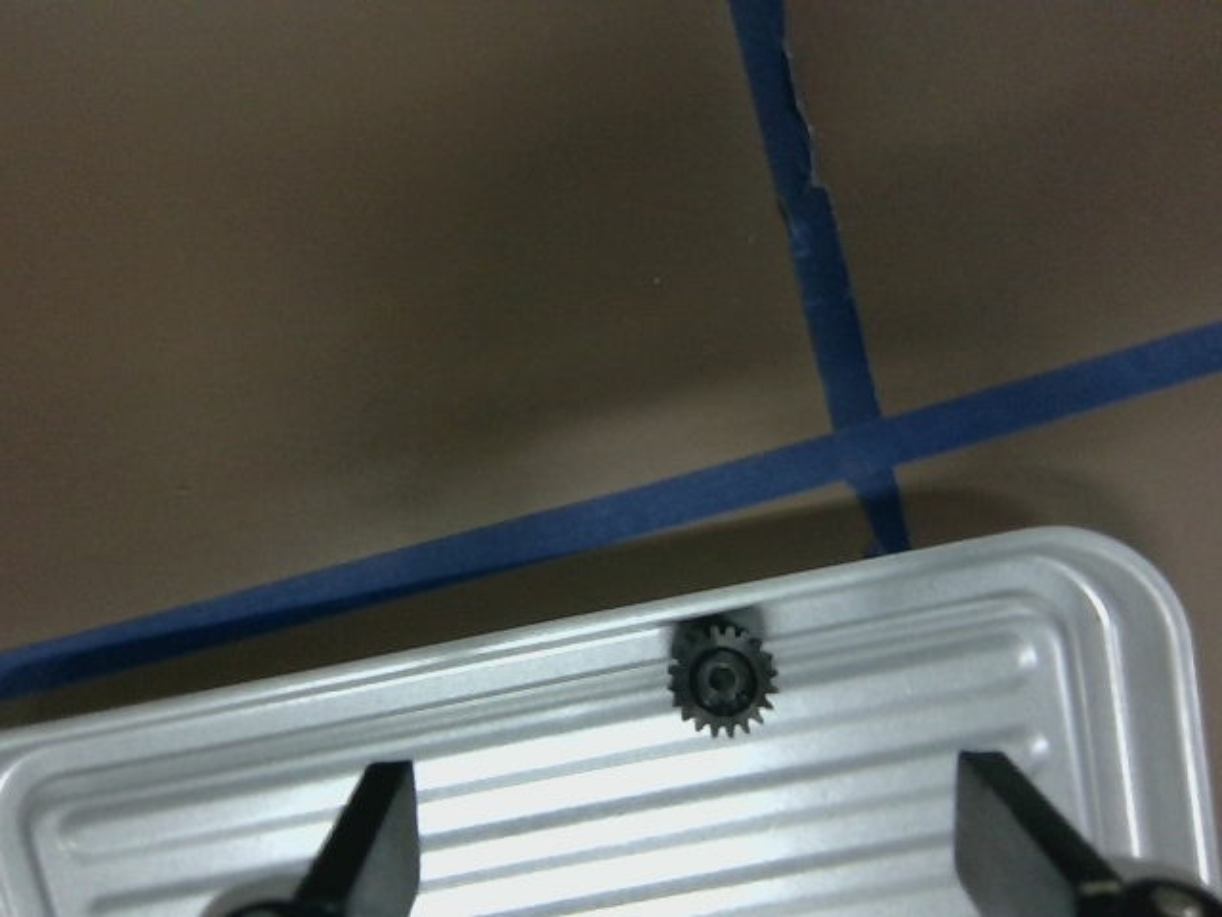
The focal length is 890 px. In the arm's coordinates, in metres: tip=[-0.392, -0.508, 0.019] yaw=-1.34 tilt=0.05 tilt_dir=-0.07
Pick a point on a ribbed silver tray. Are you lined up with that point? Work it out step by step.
Ribbed silver tray: pixel (573, 784)
Going straight down, the gripper lands at: (670, 728)
Error right in the picture ~ -0.020 m
Error up in the picture ~ -0.012 m
Picture right, in the arm's axes = (cos(yaw), sin(yaw)) = (cos(-1.34), sin(-1.34)) = (0.229, -0.973)
Picture up, in the arm's axes = (-sin(yaw), cos(yaw)) = (0.973, 0.229)
Move = error right * picture right + error up * picture up = -0.020 * (0.229, -0.973) + (-0.012) * (0.973, 0.229) = (-0.016, 0.017) m
New position = tip + move = (-0.392, -0.508) + (-0.016, 0.017) = (-0.408, -0.491) m
Distance to move = sqrt((-0.016)**2 + 0.017**2) = 0.023 m
Lined up (within 0.02 m)? 0.023 >= 0.02, so no
